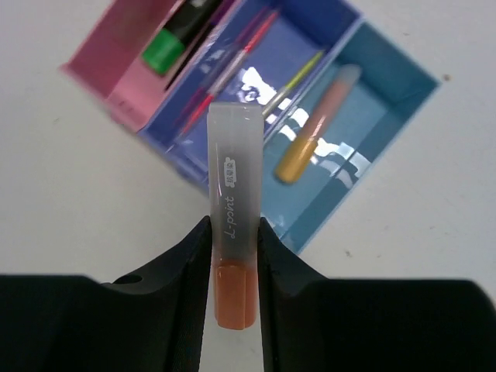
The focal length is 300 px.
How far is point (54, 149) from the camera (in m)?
0.297
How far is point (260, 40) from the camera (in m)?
0.278
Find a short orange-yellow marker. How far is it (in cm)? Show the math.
Position in the image: (314, 128)
Edge pixels: (282, 182), (354, 65)
Apparent size = sqrt((354 - 282)**2 + (182 - 65)**2) = 137 px
Real size ~ 12.1 cm
Depth = focal length * real size / apparent size = 300 * 12.1 / 137 = 26.5 cm
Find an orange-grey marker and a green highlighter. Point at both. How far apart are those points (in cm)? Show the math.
Orange-grey marker: at (232, 209), depth ~ 13.2 cm
Green highlighter: at (167, 48), depth ~ 26.6 cm
Offset in the image plane ~ 14.9 cm
Depth offset = 26.6 - 13.2 = 13.4 cm
Straight-line distance = sqrt(offset in the image plane**2 + depth offset**2) = sqrt(14.9**2 + 13.4**2) = 20.0 cm
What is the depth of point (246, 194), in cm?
12.9
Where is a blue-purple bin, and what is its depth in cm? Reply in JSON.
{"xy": [310, 23], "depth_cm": 26.6}
